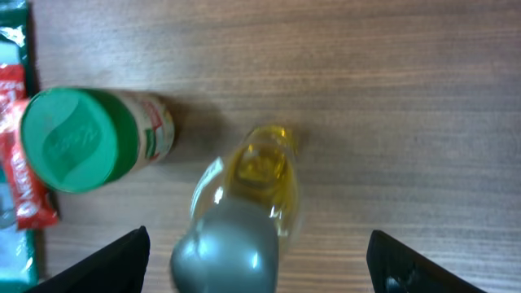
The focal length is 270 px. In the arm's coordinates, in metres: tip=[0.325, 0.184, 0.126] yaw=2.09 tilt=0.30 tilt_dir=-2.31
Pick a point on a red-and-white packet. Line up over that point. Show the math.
Red-and-white packet: pixel (37, 216)
Where the gripper would land: (273, 163)
Offset right in the picture ≈ -0.227 m
Offset up in the picture ≈ -0.057 m
Picture right, in the arm's axes = (cos(yaw), sin(yaw)) = (cos(2.09), sin(2.09)) = (-0.496, 0.868)
Picture up, in the arm's axes = (-sin(yaw), cos(yaw)) = (-0.868, -0.496)
Move = offset right × picture right + offset up × picture up = -0.227 × (-0.496, 0.868) + (-0.057) × (-0.868, -0.496) = (0.162, -0.169) m
New position = tip + move = (0.325, 0.184) + (0.162, -0.169) = (0.487, 0.015) m
Length of the move = √(0.162² + (-0.169)²) = 0.234 m
Already lined up (within 0.02 m)? 0.234 ≥ 0.02, so no
